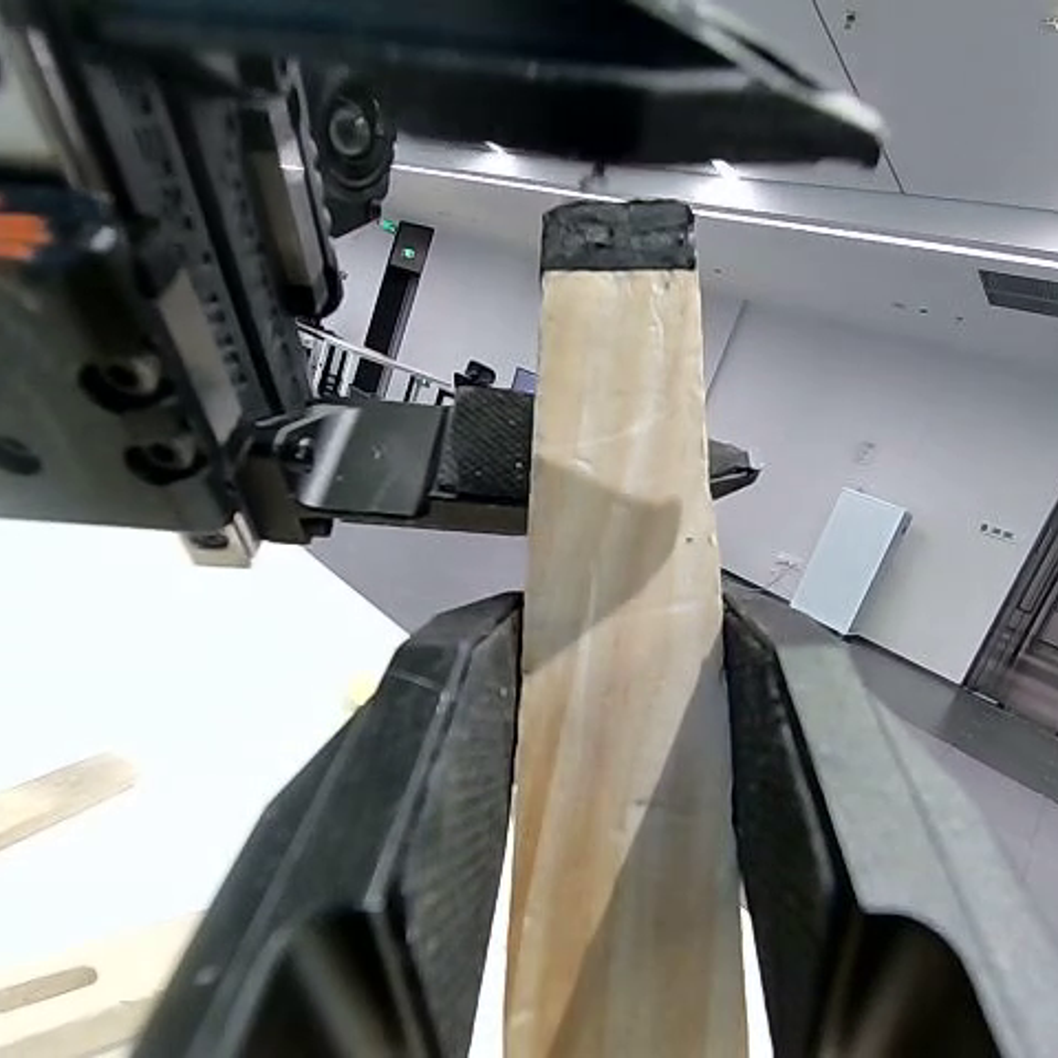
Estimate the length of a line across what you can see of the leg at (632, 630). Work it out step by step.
True span ~ 2.8 cm
Edge pixels: (523, 630), (721, 630)
Span in pixels = 721 - 523 = 198 px
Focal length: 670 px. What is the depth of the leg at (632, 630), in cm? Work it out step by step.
Distance = focal length * true span / span in pixels = 670 * 2.8 / 198 = 9.5 cm
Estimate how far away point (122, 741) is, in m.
0.366
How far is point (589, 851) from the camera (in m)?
0.087
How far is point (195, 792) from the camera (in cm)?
35.2
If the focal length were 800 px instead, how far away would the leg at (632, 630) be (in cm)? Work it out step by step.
Distance = focal length * true span / span in pixels = 800 * 2.8 / 198 = 11.3 cm
